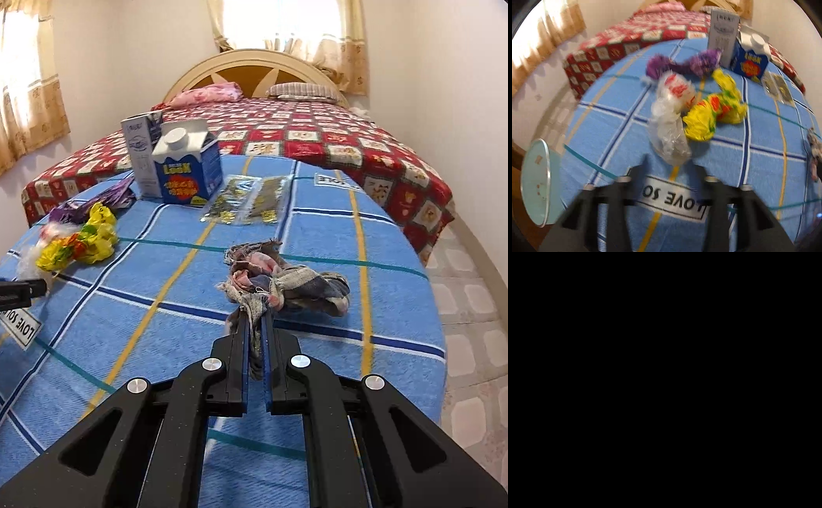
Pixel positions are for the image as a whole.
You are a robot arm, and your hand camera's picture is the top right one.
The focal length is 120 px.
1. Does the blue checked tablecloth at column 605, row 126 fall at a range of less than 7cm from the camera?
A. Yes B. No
B.
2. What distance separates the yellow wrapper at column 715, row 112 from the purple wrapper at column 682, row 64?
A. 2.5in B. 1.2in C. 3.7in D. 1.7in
C.
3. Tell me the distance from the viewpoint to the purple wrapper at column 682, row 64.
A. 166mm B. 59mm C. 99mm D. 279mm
A.
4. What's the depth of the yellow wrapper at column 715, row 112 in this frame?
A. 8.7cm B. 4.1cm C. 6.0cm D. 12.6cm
D.
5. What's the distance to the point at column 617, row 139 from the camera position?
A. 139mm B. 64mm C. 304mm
A.
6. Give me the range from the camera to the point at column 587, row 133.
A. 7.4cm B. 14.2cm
B.
